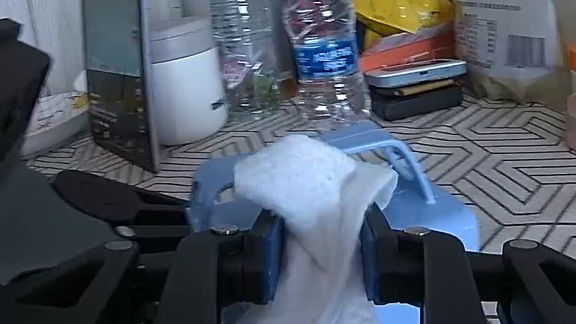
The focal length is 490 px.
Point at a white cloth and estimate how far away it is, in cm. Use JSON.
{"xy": [321, 191], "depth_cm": 12.7}
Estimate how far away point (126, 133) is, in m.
0.436
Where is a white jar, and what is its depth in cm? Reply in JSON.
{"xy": [184, 88], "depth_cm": 44.8}
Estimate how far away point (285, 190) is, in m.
0.124
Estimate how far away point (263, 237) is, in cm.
10.1
